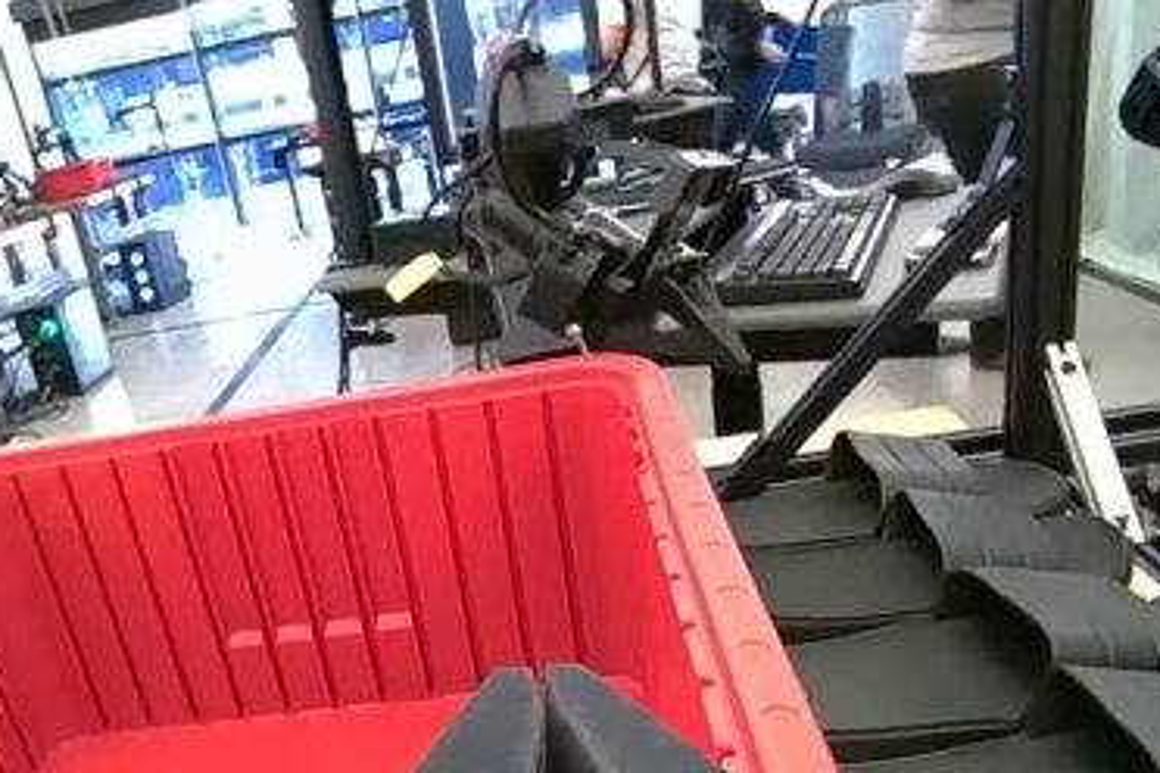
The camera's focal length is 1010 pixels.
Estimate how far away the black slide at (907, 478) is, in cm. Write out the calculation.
Physical span ≈ 20.8 cm
Edge pixels: (742, 499), (1030, 463)
Span in pixels = √((1030 − 742)² + (499 − 463)²) = 290 px
Distance from the camera = focal length × physical span ÷ span in pixels = 1010 × 20.8 ÷ 290 = 72.4 cm
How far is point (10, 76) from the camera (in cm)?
542.8
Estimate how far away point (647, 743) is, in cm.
8.4
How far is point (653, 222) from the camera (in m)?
0.608
